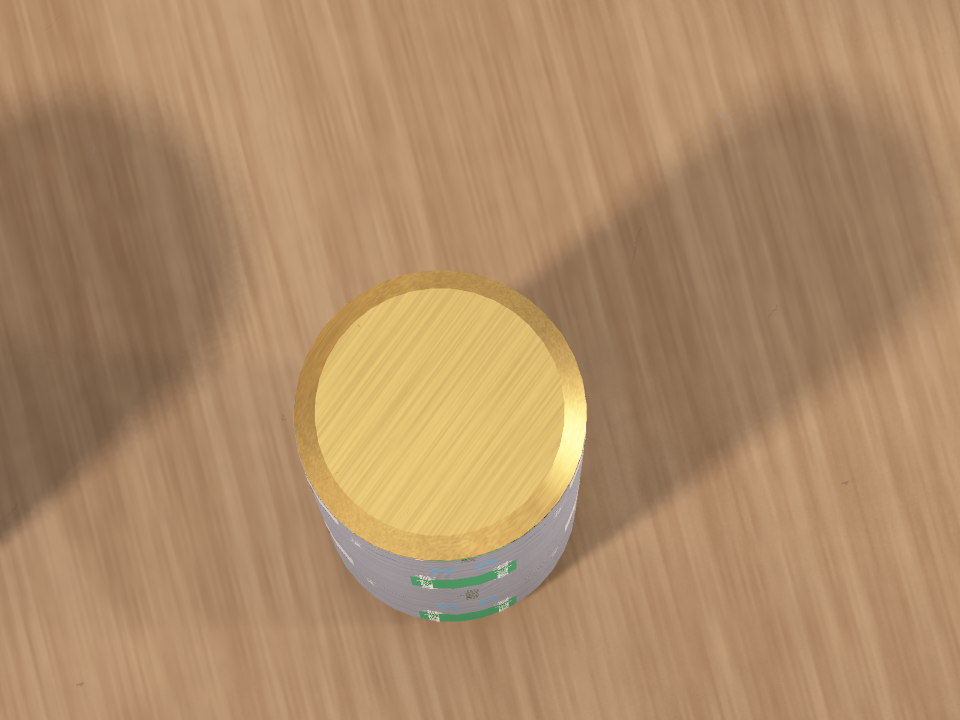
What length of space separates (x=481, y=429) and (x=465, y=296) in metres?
0.024

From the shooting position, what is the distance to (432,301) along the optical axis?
0.728m

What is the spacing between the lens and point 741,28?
0.872 metres

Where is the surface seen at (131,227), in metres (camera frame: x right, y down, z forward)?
(-0.075, -0.028, 0.867)

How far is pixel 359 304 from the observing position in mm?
730

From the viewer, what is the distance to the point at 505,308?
2.387ft

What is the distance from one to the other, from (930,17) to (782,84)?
0.035m

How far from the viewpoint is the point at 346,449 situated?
28.50 inches

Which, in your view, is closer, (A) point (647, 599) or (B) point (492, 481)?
(B) point (492, 481)

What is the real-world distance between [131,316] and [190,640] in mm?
71

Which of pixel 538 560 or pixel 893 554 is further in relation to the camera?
pixel 893 554

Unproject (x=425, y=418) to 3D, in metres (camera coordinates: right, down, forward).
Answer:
(-0.010, 0.011, 0.725)

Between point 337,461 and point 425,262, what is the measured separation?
147mm

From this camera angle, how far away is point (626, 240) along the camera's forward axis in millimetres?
865

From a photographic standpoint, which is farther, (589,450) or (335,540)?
(589,450)

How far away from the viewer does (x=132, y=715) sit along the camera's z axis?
85.1 centimetres

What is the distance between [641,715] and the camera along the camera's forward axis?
0.850 metres
